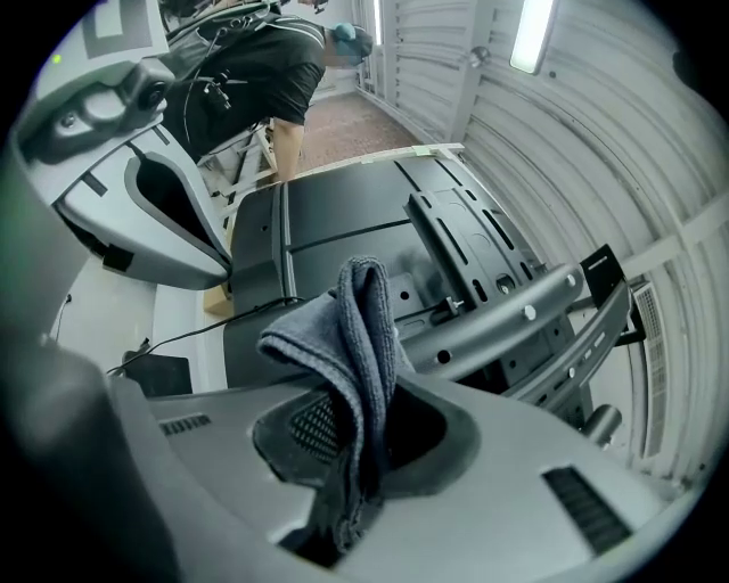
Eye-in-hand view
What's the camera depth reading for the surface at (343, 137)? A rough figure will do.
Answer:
2072 mm
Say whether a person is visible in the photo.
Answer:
Yes, a person is leaning over near the top of the photo.
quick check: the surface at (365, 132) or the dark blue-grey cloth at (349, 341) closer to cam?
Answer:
the dark blue-grey cloth at (349, 341)
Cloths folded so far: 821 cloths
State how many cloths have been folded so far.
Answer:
821 cloths
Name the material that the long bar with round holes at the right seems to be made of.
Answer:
Painted or coated metal
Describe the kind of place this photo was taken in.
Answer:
It is an indoor, workshop-like space with pale ribbed metal walls and bright strip lights.
